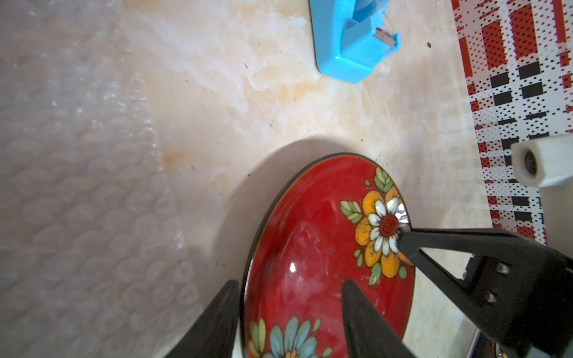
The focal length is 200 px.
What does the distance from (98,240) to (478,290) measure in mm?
240

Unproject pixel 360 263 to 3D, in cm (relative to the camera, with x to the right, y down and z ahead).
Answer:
(5.7, 6.3, 15.8)

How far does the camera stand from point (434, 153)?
25.6cm

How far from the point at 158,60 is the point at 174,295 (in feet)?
0.345

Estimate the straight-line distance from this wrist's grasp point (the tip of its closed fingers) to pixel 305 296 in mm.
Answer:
41

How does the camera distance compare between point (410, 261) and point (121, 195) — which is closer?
point (121, 195)

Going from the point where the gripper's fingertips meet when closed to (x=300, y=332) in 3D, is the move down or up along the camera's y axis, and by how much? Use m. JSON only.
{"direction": "down", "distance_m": 0.040}

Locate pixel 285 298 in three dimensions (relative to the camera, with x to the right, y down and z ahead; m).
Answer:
(-0.001, 0.068, 0.120)

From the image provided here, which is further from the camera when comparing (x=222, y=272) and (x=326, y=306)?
(x=326, y=306)

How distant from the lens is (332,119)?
0.157 m

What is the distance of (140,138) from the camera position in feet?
0.296

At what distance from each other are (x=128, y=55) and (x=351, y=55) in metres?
0.131

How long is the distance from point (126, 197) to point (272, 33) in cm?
12.2

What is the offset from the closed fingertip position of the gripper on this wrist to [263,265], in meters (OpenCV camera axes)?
(-0.014, -0.005, 0.015)

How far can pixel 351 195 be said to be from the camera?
0.153m

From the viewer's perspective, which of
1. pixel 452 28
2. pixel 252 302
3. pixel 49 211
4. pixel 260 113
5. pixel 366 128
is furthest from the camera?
pixel 452 28

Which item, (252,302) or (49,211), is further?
(252,302)

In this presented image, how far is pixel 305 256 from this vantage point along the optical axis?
0.130 metres

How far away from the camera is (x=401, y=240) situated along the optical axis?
0.173 meters

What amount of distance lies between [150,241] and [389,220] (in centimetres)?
17.2

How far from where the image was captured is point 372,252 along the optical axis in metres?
0.165

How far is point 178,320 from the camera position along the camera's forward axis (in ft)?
0.310

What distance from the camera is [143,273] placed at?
0.291 ft

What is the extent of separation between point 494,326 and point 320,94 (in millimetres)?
194

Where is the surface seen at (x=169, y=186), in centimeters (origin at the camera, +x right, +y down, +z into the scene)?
(-5.6, 0.4, 9.6)

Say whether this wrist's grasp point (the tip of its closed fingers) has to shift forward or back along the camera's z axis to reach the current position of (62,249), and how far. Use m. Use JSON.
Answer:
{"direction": "back", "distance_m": 0.020}

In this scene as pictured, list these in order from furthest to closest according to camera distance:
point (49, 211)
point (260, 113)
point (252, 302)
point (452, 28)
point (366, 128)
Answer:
point (452, 28) > point (366, 128) > point (260, 113) > point (252, 302) > point (49, 211)
